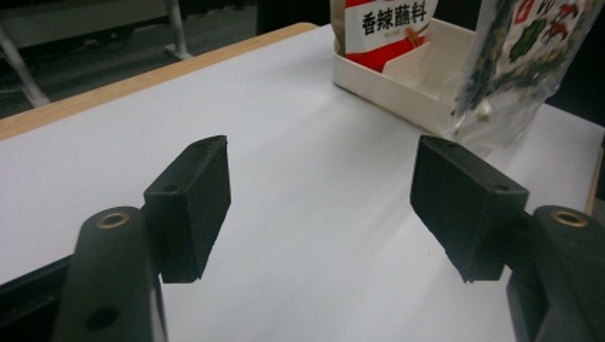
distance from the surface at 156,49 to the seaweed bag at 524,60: 212.5cm
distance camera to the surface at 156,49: 192.7cm
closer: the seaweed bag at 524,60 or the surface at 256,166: the seaweed bag at 524,60
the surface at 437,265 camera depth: 26.7cm
